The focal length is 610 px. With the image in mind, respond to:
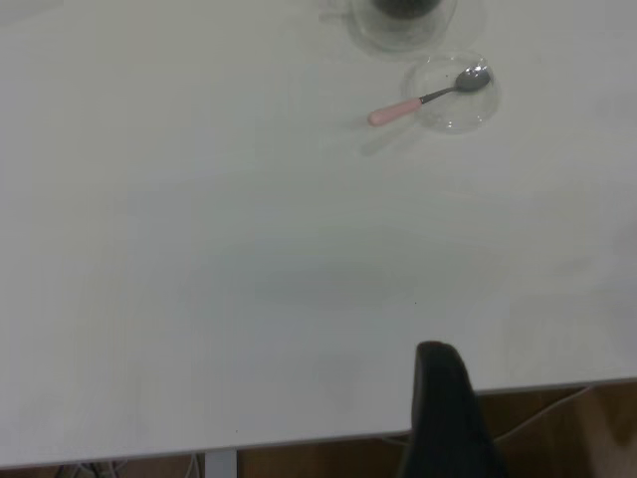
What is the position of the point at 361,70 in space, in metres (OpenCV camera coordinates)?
(0.035, -0.171, 0.595)

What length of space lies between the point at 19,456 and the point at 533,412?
43.78 inches

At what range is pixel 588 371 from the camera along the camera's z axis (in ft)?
1.530

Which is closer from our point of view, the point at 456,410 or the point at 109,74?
the point at 456,410

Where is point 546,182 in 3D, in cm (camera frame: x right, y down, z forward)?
(19.3, -5.5, 53.5)

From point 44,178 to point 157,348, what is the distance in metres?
0.197

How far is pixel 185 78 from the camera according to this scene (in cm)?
59.7

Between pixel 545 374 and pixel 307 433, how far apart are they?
0.610 ft

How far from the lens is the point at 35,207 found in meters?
0.541

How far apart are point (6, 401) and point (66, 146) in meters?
0.232

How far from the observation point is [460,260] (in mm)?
508

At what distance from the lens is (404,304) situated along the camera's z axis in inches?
19.44

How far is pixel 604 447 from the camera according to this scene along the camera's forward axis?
1.280 m

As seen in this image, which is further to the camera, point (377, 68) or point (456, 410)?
point (377, 68)

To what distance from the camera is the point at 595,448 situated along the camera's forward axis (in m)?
1.280

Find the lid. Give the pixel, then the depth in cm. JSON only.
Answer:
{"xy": [448, 124], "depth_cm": 56.4}

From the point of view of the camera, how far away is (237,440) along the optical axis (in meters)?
0.454

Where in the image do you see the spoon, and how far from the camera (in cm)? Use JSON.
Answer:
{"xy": [408, 107], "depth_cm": 56.4}
